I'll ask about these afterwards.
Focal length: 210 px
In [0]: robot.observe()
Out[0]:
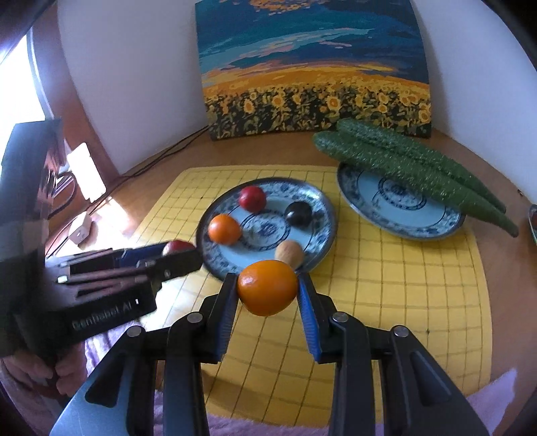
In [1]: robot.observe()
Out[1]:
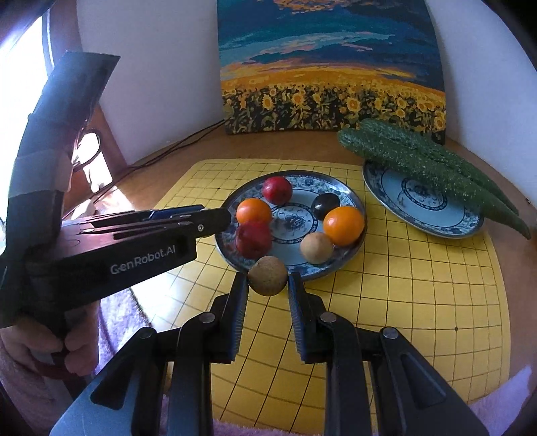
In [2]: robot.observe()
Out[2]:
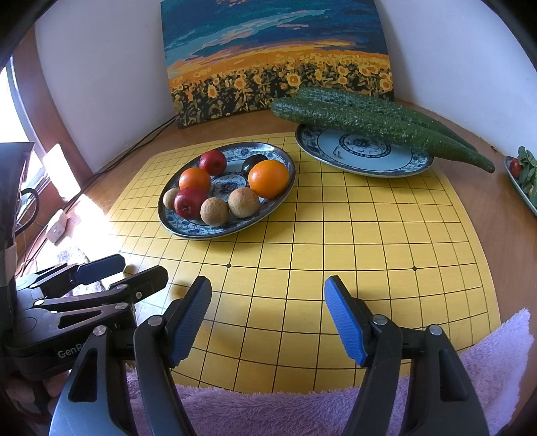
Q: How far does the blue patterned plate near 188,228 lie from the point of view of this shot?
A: about 175mm
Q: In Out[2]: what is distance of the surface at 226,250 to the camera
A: about 165mm
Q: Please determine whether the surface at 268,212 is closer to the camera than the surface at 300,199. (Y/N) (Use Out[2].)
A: Y
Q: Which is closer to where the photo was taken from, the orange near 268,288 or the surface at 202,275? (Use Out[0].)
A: the orange near 268,288
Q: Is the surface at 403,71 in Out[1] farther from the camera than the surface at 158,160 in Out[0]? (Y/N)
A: N
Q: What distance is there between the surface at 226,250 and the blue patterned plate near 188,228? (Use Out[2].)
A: about 42mm
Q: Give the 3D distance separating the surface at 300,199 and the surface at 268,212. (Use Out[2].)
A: about 42mm
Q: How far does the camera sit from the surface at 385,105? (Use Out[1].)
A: about 307mm
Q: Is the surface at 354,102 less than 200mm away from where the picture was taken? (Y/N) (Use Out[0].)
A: N
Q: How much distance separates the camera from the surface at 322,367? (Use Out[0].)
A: about 123mm
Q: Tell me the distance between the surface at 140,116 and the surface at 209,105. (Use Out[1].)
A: about 185mm
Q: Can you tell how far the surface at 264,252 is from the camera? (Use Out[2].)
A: about 158mm
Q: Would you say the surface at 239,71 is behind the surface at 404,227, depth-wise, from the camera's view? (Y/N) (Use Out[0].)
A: Y
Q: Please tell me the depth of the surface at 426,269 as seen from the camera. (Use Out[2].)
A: about 119mm
